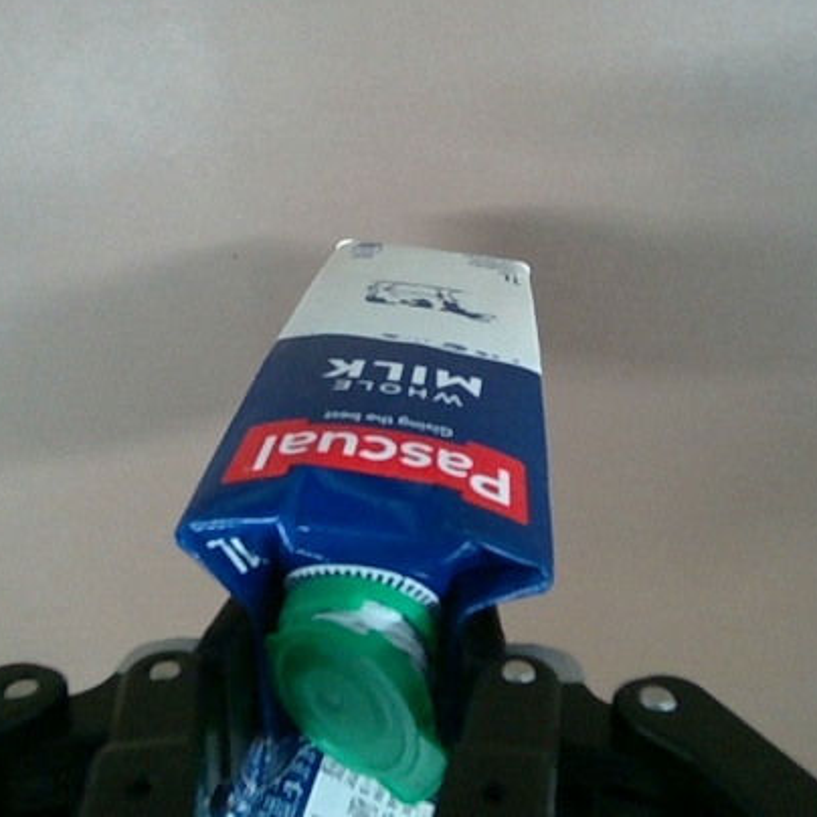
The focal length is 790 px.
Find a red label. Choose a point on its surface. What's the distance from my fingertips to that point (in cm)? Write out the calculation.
Where the fingertips would meet: pixel (365, 636), depth ≈ 16.4 cm
Red label: pixel (478, 472), depth ≈ 14.5 cm
Forward = object depth - fingertip depth = 14.5 - 16.4 = -1.9 cm
Right of the fingertips ≈ 2.2 cm
Down from the fingertips ≈ -3.8 cm
Straight-line distance = √(forward² + right² + down²) = √((-1.9)² + 2.2² + (-3.8)²) = 4.8 cm
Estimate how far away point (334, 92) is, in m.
0.395
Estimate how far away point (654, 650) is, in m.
0.503
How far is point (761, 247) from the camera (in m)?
0.423
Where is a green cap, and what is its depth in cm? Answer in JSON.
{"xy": [352, 686], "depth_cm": 12.3}
